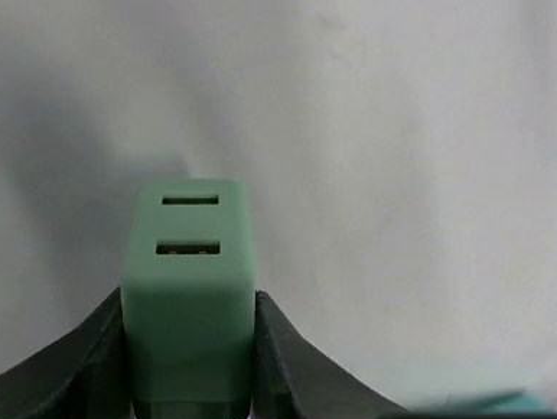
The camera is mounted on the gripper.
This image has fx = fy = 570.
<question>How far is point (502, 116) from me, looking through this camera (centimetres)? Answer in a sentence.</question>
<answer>Point (502, 116) is at a depth of 21 cm.</answer>
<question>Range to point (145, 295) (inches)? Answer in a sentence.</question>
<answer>Seen from the camera, point (145, 295) lies at a depth of 4 in.</answer>
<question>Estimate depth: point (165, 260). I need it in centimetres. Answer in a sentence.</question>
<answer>The z-distance from the camera to point (165, 260) is 10 cm.</answer>
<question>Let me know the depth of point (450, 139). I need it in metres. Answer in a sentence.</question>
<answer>In camera coordinates, point (450, 139) has a depth of 0.21 m.</answer>
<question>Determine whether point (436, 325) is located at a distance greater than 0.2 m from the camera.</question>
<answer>yes</answer>
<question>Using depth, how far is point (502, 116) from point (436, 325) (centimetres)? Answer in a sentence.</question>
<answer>The distance separating point (502, 116) and point (436, 325) is roughly 9 cm.</answer>
